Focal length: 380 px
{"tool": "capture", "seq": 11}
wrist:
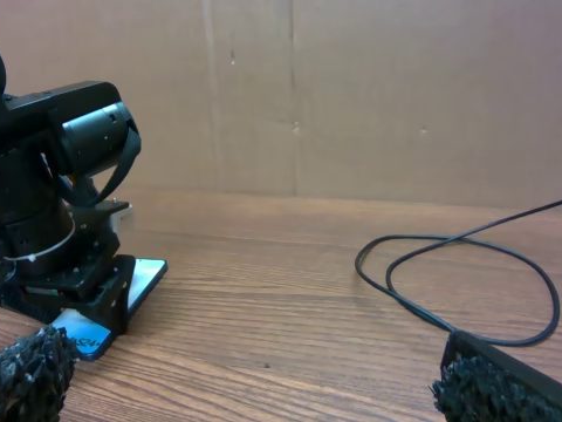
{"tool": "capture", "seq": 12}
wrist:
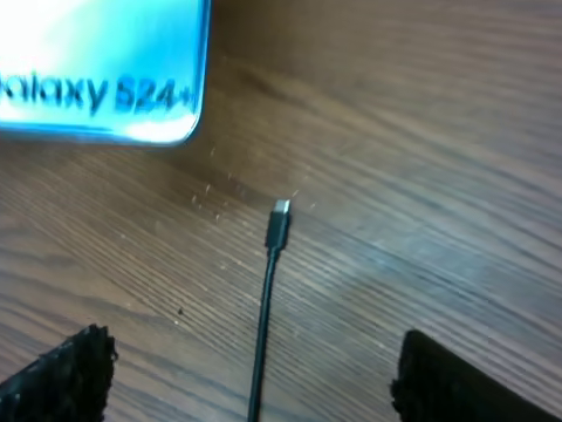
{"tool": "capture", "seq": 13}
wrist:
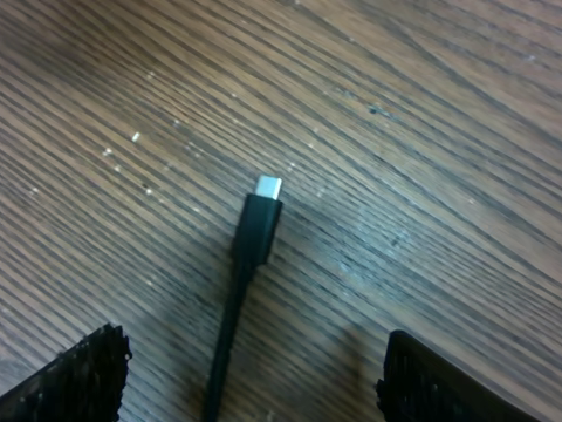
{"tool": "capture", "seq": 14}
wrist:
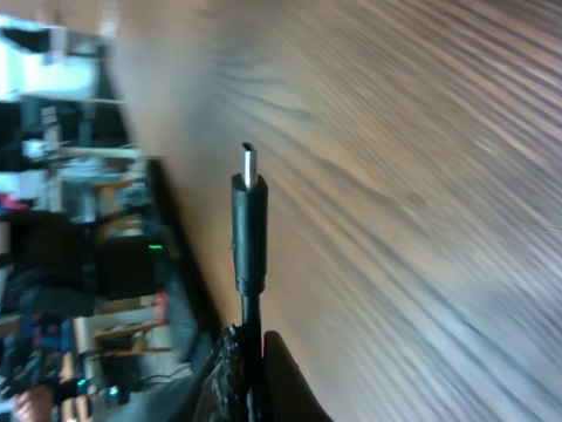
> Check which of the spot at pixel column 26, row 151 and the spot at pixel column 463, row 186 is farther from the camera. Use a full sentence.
Of the spot at pixel column 26, row 151 and the spot at pixel column 463, row 186, the one sitting further away is the spot at pixel column 26, row 151.
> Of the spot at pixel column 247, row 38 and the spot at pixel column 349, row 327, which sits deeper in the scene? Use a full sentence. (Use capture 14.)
Between the spot at pixel column 247, row 38 and the spot at pixel column 349, row 327, the more distant from the lens is the spot at pixel column 247, row 38.
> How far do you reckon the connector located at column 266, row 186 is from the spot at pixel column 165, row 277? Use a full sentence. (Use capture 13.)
Going straight from the connector located at column 266, row 186 to the spot at pixel column 165, row 277 covers 43 millimeters.
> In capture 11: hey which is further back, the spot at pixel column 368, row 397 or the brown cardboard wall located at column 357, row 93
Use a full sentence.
Checking the spot at pixel column 368, row 397 against the brown cardboard wall located at column 357, row 93, the farther from the camera turns out to be the brown cardboard wall located at column 357, row 93.
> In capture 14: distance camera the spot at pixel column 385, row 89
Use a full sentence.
The scene depth at the spot at pixel column 385, row 89 is 175 millimeters.
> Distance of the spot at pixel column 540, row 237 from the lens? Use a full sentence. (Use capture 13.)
From where the picture was taken, the spot at pixel column 540, row 237 is about 126 millimeters away.
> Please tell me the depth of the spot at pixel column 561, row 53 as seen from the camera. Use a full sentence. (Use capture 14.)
Along the camera's viewing axis, the spot at pixel column 561, row 53 is 120 millimeters out.
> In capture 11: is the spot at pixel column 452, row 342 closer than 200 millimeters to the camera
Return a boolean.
True
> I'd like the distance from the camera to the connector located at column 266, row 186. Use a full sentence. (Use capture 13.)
Judging by eye, the connector located at column 266, row 186 is 121 millimeters from the camera.
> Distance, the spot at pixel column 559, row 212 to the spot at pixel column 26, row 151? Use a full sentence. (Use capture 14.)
The spot at pixel column 26, row 151 lies at a distance from the spot at pixel column 559, row 212 of about 2652 millimeters.
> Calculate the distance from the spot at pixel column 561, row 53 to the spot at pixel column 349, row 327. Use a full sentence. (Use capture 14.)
The real-world distance between the spot at pixel column 561, row 53 and the spot at pixel column 349, row 327 is approximately 146 millimeters.
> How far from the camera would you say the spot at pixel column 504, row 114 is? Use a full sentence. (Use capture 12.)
Judging by eye, the spot at pixel column 504, row 114 is 207 millimeters from the camera.
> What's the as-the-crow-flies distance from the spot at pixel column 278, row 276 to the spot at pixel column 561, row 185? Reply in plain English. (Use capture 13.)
Straight-line distance, the spot at pixel column 278, row 276 to the spot at pixel column 561, row 185: 98 millimeters.
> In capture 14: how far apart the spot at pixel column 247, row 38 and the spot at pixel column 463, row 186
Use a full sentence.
Taking depth into account, the spot at pixel column 247, row 38 and the spot at pixel column 463, row 186 are 196 millimeters apart.
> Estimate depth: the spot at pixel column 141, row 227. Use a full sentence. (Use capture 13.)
The scene depth at the spot at pixel column 141, row 227 is 122 millimeters.
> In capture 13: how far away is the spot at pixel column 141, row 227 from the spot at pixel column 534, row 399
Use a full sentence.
Taking depth into account, the spot at pixel column 534, row 399 and the spot at pixel column 141, row 227 are 132 millimeters apart.
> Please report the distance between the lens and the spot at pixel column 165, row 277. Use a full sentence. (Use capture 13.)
The spot at pixel column 165, row 277 appears at a camera distance of 119 millimeters.
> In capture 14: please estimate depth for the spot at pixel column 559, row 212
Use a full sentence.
The camera is separated from the spot at pixel column 559, row 212 by 123 millimeters.
